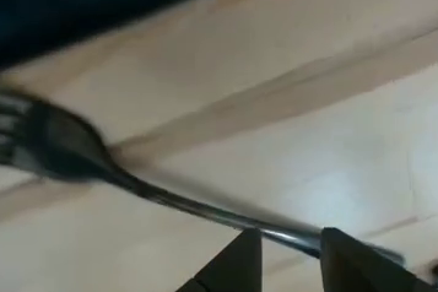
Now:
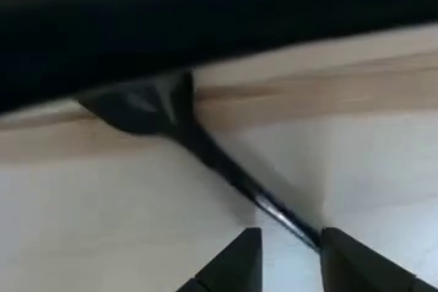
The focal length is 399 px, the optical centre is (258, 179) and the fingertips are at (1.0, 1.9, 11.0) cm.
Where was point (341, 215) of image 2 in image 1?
[274, 204]
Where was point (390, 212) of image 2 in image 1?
[302, 191]
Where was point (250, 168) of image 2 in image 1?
[177, 190]
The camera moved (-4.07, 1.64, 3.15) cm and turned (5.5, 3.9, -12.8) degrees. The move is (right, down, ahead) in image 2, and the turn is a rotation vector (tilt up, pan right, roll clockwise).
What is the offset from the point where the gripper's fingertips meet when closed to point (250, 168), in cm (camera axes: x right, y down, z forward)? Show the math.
Match in image 1: (177, 190)
Lens distortion: small
Without the rotation = (177, 190) rotated by (-5.5, -3.9, 12.8) degrees = (143, 207)
Shift in x = 143 - 250 = -107 px
Pixels from centre = 143 - 258 = -115 px
Depth = (focal length · move right - pixels from centre · move ahead) / shift = (399 · (-4.07) - (-115) · 3.15) / (-107) = (-1623.93 - (-362.25)) / (-107) = -1261.68 / (-107) = 11.8 cm
Right of the camera = (x - centre x) · depth / focal length = (250 - 258) · 11.8 / 399 = -0.2 cm
Down from the camera = (y - centre y) · depth / focal length = (168 - 179) · 11.8 / 399 = -0.3 cm
From the fingertips = (right, down, depth) - fingertips = (-0.2, -0.3, 11.8) - (1.0, 1.9, 11.0) = (-1.2, -2.2, 0.8) cm
Between the fingers? no
